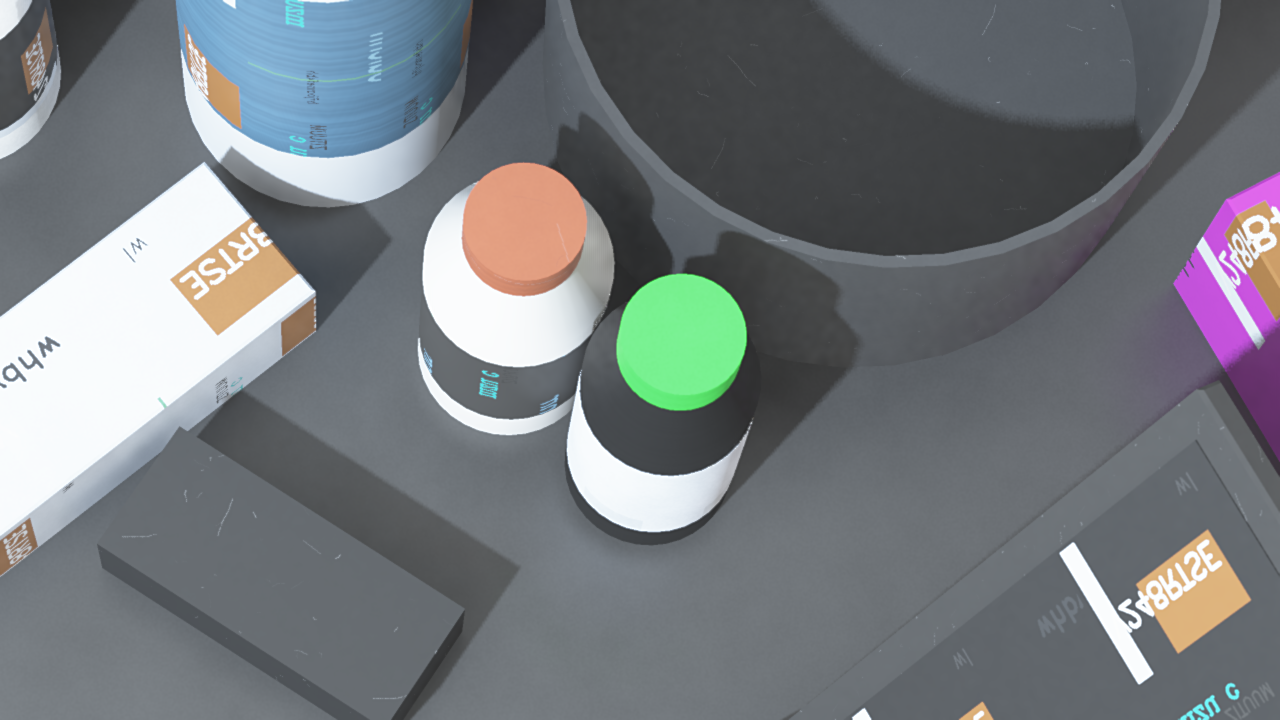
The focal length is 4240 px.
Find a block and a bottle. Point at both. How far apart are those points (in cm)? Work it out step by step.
Block: pixel (279, 584), depth ≈ 107.6 cm
Bottle: pixel (512, 299), depth ≈ 103.4 cm
Gap across the image ≈ 9.4 cm
Depth gap = 107.6 - 103.4 = 4.2 cm
Total distance = √(gap across the image² + depth gap²) = √(9.4² + 4.2²) = 10.3 cm
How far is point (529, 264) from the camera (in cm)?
102.0
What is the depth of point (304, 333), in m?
1.116
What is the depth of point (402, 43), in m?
1.031
